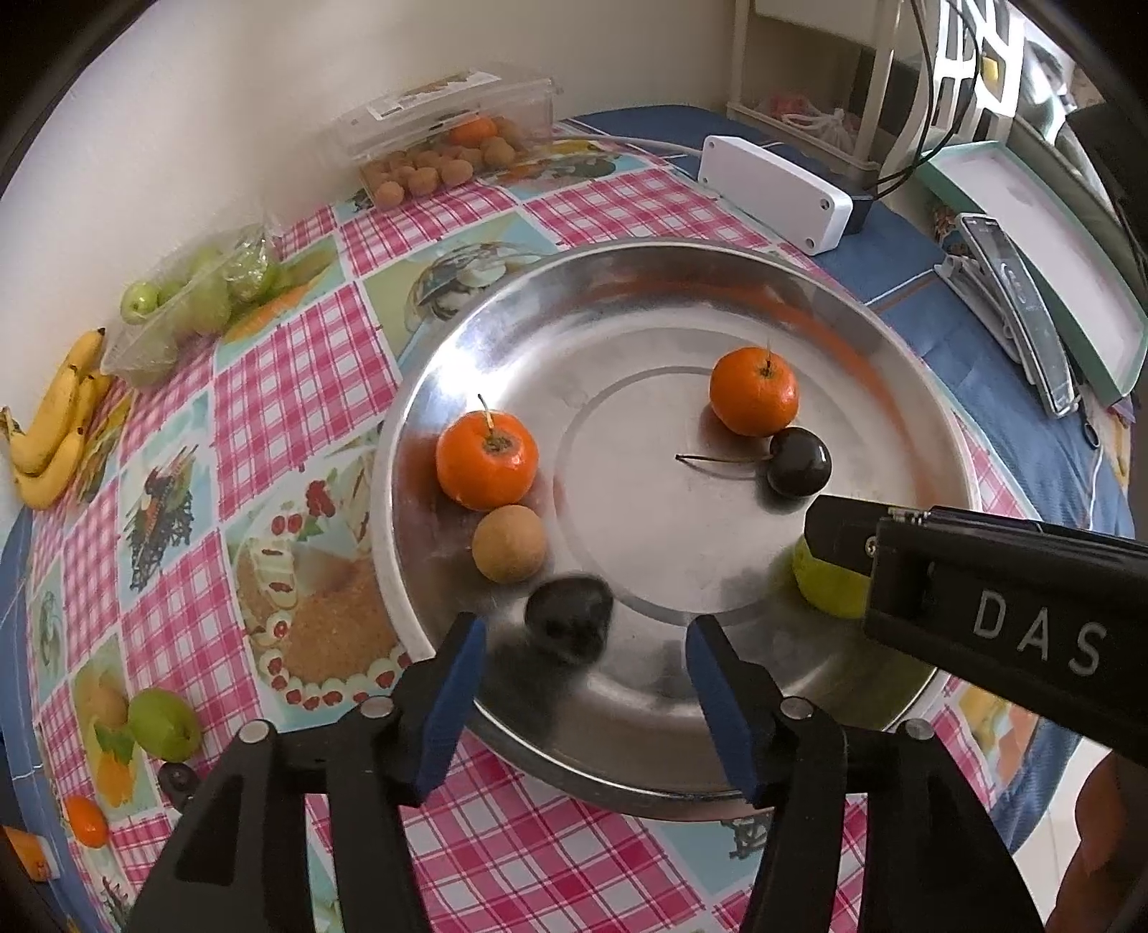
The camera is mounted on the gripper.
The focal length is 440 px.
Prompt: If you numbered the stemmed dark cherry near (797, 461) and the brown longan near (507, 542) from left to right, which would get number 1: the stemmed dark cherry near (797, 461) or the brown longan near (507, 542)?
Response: the brown longan

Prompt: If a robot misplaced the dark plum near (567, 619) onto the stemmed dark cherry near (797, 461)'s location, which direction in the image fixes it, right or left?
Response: left

